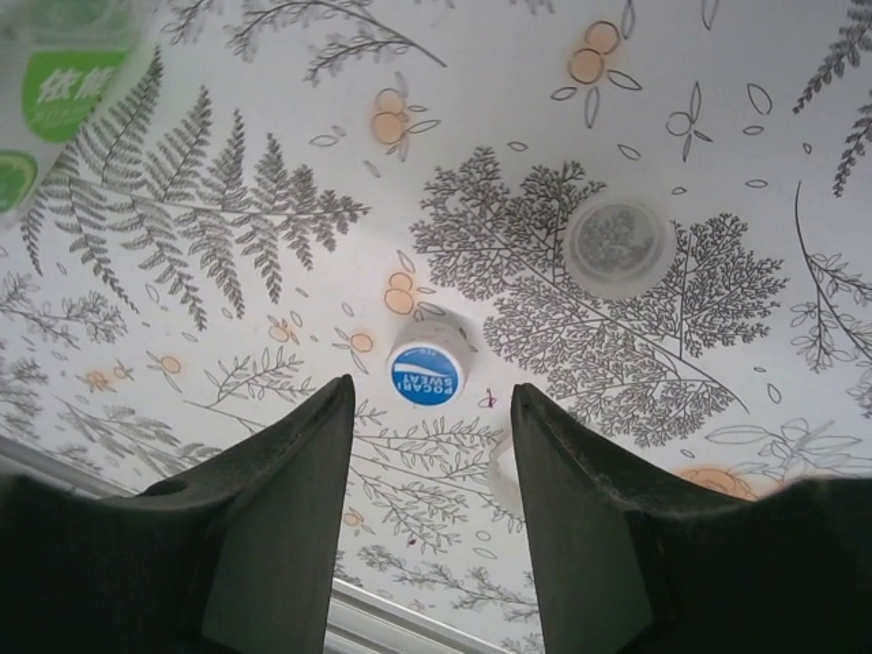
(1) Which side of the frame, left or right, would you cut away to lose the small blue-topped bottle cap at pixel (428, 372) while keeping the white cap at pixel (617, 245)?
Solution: left
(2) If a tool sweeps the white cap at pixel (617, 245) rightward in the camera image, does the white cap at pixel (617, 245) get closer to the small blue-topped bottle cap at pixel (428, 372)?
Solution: no
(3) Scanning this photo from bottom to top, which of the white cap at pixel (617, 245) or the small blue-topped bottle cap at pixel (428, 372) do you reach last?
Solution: the white cap
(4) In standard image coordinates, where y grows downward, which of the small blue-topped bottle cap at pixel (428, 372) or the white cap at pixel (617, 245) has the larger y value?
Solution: the small blue-topped bottle cap
